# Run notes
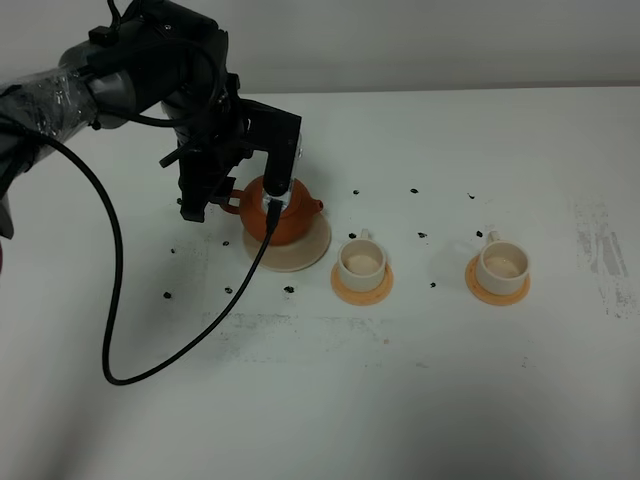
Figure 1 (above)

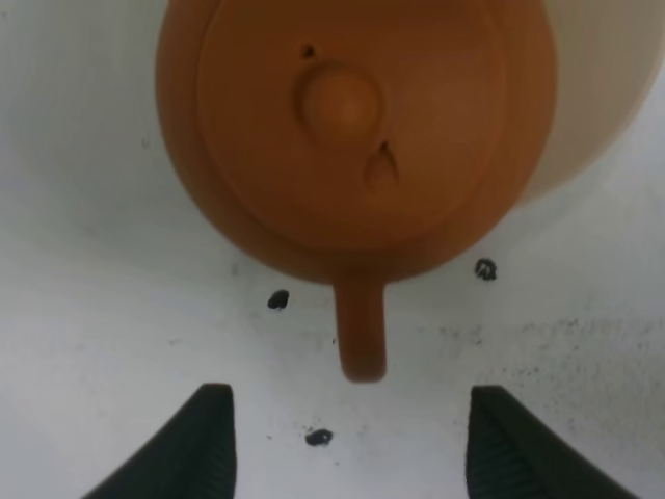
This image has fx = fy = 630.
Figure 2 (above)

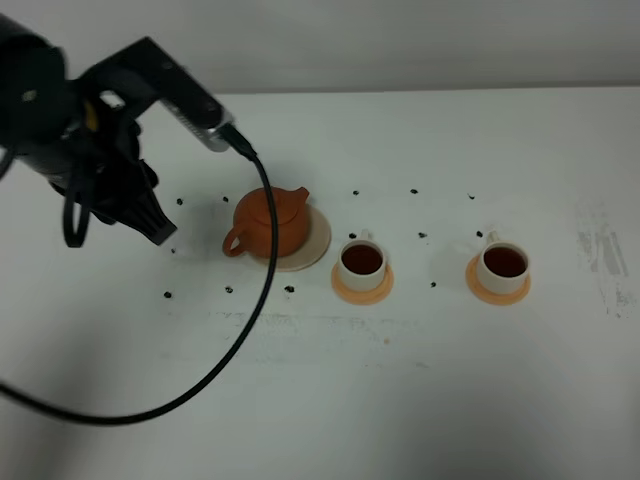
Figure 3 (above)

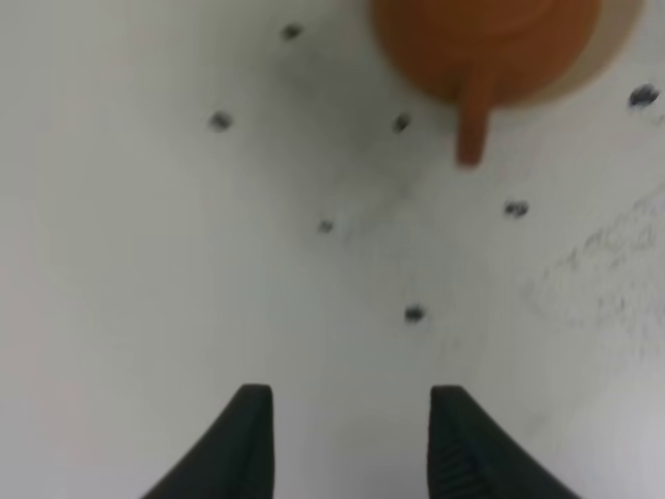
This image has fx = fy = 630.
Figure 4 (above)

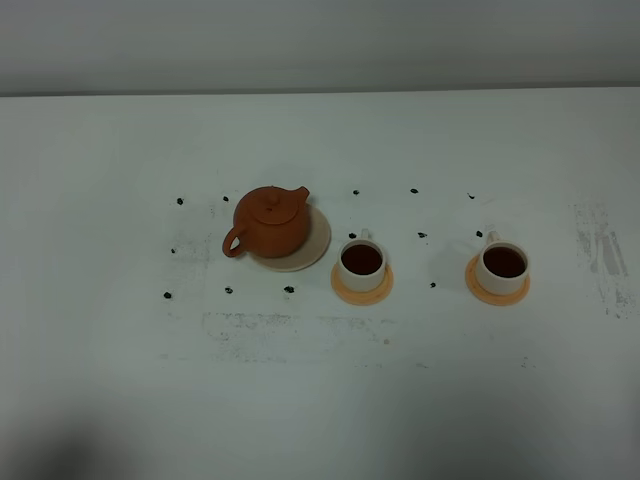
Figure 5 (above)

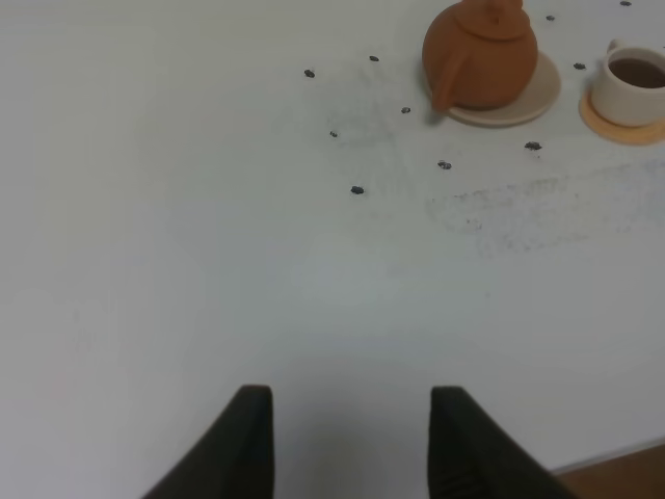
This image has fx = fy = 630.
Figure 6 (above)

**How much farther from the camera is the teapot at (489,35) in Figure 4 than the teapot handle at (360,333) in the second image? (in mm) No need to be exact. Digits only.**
131

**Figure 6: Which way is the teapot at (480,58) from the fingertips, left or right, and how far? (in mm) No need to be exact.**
right 104

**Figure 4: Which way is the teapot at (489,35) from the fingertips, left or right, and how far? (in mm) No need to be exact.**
right 63

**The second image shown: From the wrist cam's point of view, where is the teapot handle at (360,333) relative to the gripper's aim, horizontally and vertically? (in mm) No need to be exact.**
right 2, up 4

